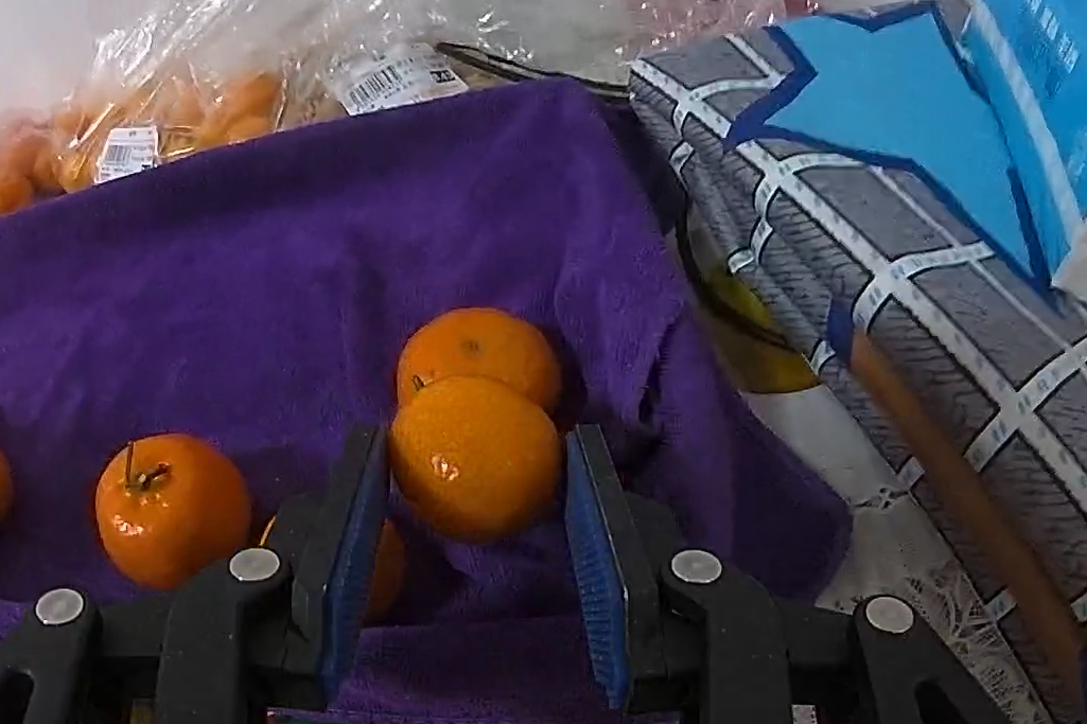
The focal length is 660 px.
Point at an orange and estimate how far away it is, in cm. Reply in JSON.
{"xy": [476, 457], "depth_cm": 10.0}
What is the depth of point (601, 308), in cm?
15.9
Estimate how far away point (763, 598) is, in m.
0.07
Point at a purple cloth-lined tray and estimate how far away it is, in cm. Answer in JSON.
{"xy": [241, 295], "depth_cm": 24.2}
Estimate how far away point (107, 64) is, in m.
0.36
